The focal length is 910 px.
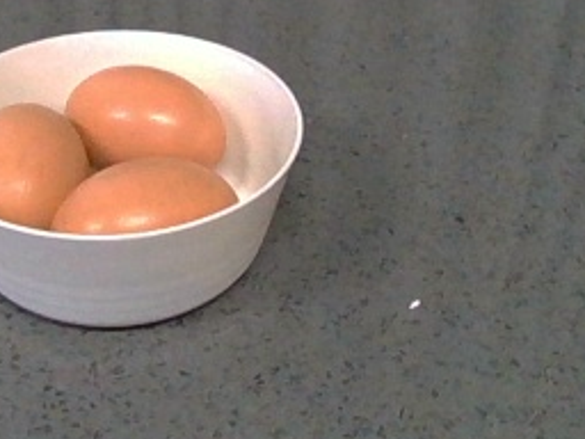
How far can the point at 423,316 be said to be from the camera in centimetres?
28.7

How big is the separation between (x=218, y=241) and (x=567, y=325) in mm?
110

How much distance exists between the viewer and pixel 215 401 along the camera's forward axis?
25.4cm

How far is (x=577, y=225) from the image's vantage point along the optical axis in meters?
0.329

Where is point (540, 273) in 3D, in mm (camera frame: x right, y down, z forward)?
(78, 16, 307)

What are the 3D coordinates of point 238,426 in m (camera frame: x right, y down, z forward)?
(-0.015, 0.054, 0.249)

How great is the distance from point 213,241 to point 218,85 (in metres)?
0.082

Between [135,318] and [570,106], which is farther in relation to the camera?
[570,106]

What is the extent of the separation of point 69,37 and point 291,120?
0.091 m

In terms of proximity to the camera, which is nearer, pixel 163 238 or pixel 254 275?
pixel 163 238

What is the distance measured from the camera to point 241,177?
31.1 cm

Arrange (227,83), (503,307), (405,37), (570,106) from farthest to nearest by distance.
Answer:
(405,37), (570,106), (227,83), (503,307)

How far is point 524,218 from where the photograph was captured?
330 mm

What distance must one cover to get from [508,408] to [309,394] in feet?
0.174

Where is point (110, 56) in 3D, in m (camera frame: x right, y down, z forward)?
(-0.065, -0.059, 0.318)

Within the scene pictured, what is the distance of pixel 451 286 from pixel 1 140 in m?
0.148

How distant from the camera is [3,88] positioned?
0.299 metres

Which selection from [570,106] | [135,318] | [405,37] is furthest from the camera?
[405,37]

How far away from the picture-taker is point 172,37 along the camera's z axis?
319 mm

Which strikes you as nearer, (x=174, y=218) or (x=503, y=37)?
(x=174, y=218)

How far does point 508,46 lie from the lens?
437 millimetres

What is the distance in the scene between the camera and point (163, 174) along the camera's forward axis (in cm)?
26.1

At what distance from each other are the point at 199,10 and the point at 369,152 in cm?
14.6
